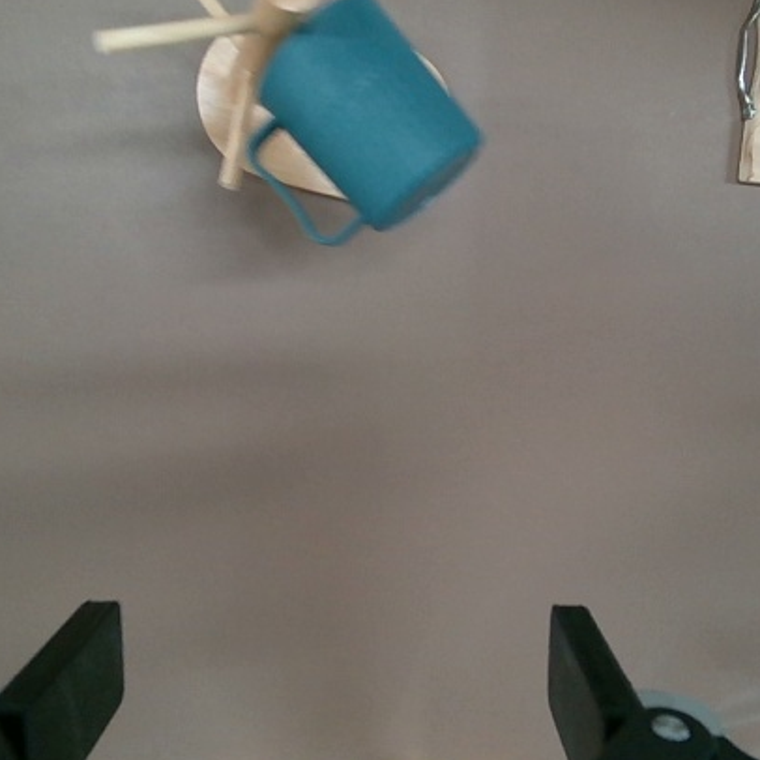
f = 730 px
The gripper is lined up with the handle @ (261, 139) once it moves sixty-eight millimetres left and one hundred sixty-four millimetres up.
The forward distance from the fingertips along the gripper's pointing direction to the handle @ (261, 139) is three hundred two millimetres.
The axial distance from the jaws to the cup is two hundred three millimetres.
